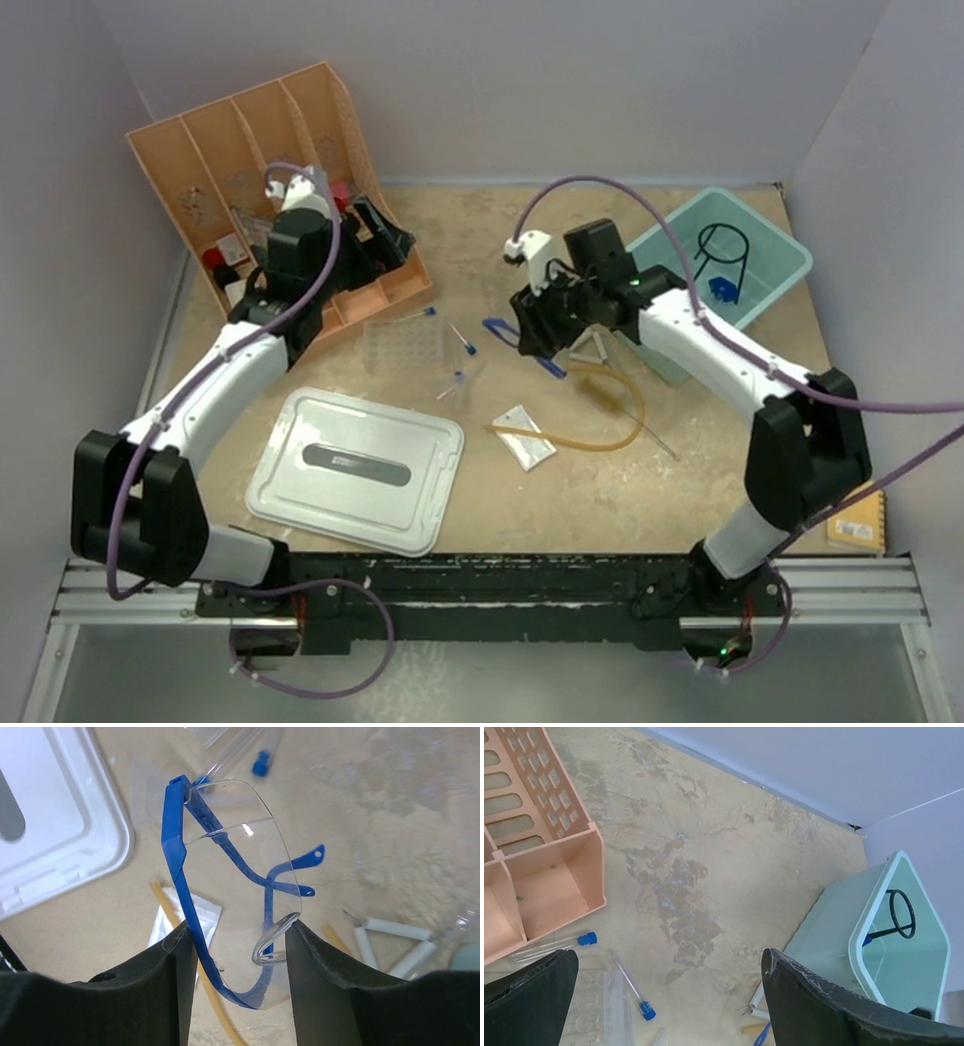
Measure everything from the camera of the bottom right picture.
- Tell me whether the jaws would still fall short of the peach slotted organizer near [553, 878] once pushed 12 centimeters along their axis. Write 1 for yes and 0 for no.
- 1
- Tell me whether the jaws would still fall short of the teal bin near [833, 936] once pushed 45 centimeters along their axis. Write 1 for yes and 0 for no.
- 0
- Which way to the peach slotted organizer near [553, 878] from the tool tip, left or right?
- Left
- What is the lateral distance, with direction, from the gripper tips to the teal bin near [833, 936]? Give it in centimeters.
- Right by 20.8 centimeters
